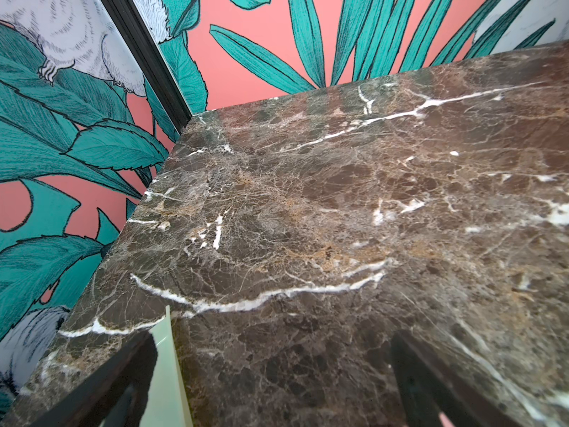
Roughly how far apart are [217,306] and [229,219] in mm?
83

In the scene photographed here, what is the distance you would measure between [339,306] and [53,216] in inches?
12.52

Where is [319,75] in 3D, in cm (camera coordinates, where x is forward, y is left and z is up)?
(39.3, -5.6, 21.3)

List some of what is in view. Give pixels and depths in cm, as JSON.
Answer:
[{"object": "pale green dustpan", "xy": [166, 377], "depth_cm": 16.5}]

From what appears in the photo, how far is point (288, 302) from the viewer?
18.0 cm

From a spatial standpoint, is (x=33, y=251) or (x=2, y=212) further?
(x=33, y=251)

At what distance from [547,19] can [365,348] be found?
451 mm

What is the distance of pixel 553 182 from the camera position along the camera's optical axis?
19.2 cm

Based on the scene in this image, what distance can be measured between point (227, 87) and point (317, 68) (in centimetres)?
16.2

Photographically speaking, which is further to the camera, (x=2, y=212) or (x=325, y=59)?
(x=325, y=59)

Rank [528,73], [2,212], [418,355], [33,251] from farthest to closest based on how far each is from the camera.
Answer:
[528,73] → [33,251] → [2,212] → [418,355]

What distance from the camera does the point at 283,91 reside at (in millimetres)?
418

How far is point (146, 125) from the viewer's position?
39.5 cm

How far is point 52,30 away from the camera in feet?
0.853

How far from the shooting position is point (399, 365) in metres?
0.093

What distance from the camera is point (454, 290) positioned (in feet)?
0.531

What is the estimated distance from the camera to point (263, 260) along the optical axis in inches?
8.14

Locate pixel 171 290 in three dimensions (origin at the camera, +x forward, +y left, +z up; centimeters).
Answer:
(20.9, 10.1, -6.3)
